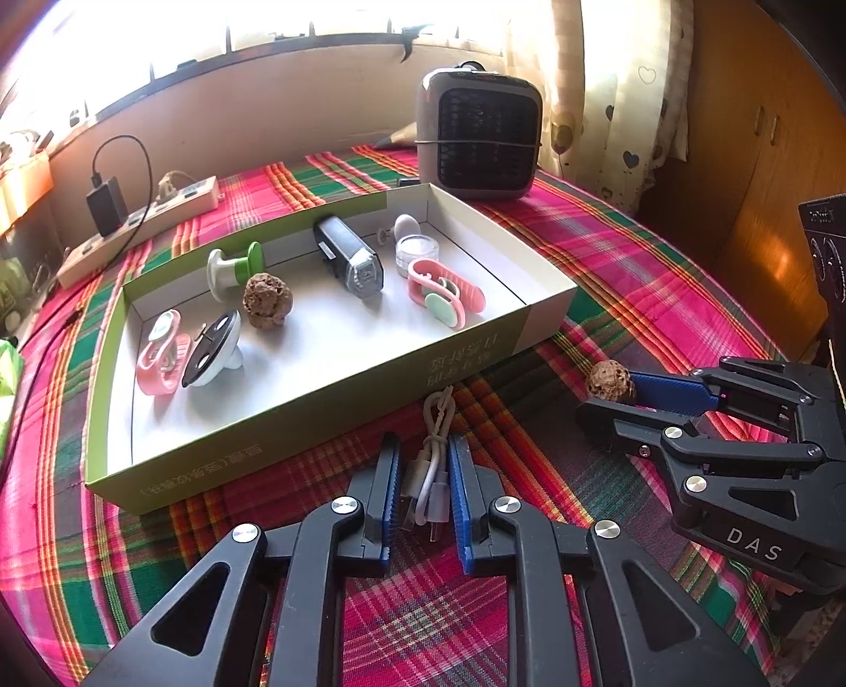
What's the camera's distance to the bike light? Round it.
Answer: ~17 centimetres.
